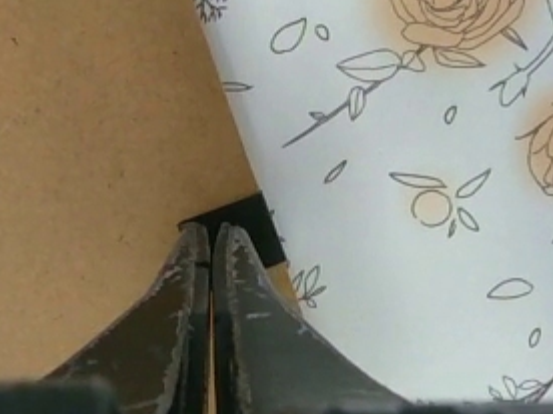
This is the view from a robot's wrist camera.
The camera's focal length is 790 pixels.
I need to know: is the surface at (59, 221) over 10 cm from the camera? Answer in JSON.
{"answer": true}
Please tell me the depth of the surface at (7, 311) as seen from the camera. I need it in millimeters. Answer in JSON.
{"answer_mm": 154}
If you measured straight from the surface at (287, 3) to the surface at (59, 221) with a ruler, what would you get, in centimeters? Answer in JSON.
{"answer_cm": 6.2}
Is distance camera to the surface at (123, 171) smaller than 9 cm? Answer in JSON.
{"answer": false}
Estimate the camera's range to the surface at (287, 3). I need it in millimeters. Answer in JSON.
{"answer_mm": 150}
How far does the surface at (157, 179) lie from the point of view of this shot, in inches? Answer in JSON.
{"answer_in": 6.0}
